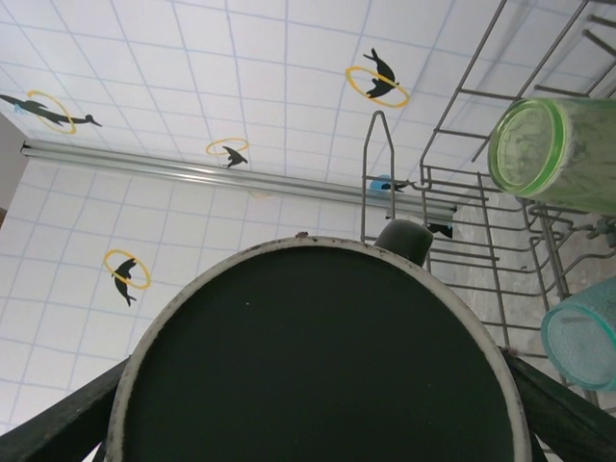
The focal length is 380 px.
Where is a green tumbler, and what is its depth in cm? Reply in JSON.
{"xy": [552, 146], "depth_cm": 21.2}
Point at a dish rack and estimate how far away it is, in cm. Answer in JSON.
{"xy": [552, 249], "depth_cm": 41.9}
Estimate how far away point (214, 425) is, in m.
0.076
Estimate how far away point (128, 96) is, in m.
0.634
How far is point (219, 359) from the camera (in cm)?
8.0
